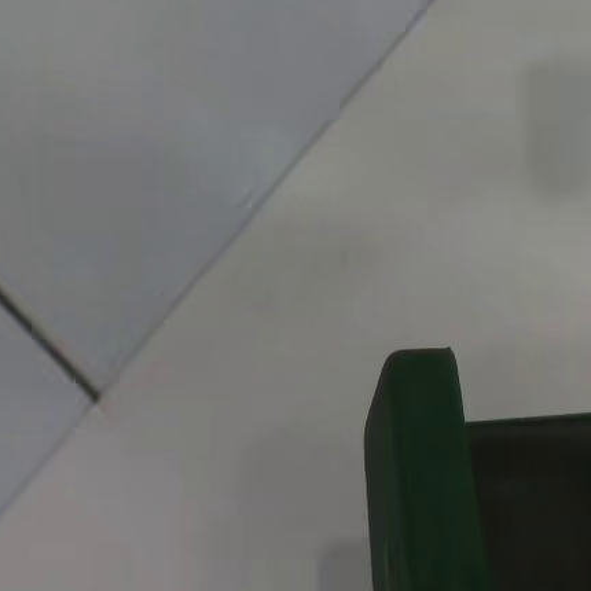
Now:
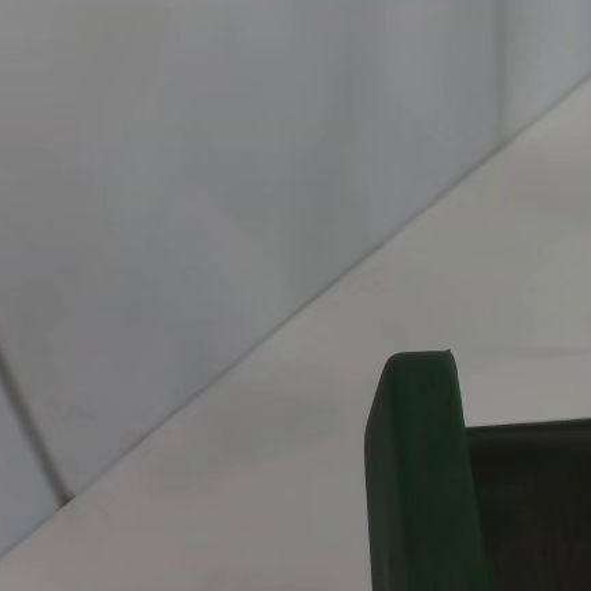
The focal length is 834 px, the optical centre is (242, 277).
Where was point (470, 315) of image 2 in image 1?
[477, 136]
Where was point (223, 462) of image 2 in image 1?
[239, 335]
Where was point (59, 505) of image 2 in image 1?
[88, 401]
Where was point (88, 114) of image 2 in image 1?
[9, 7]
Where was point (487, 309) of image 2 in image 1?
[494, 126]
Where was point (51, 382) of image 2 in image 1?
[47, 291]
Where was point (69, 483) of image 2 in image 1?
[93, 380]
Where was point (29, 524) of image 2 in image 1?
[62, 425]
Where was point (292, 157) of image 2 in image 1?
[255, 0]
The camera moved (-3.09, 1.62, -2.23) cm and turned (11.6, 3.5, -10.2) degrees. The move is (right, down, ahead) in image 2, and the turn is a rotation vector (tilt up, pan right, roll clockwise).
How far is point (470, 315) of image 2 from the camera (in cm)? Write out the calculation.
In image 1: (477, 136)
Lens distortion: small
Corrected for the turn = (477, 136) rotated by (-11.6, -3.5, 10.2) degrees = (427, 344)
Parallax in x = 427 − 470 = -43 px
Pixels from centre = 427 − 242 = 185 px
Depth = (focal length × move right − pixels from centre × move ahead) / parallax = (834 × (-3.09) − 185 × (-2.23)) / (-43) = (-2577.06 − (-412.55)) / (-43) = -2164.51 / (-43) = 50.3 cm
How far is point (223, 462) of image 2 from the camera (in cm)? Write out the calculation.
In image 1: (239, 335)
Lens distortion: small
Corrected for the turn = (239, 335) rotated by (-11.6, -3.5, 10.2) degrees = (161, 503)
Parallax in x = 161 − 223 = -62 px
Pixels from centre = 161 − 242 = -81 px
Depth = (focal length × move right − pixels from centre × move ahead) / parallax = (834 × (-3.09) − (-81) × (-2.23)) / (-62) = (-2577.06 − 180.63) / (-62) = -2757.69 / (-62) = 44.5 cm
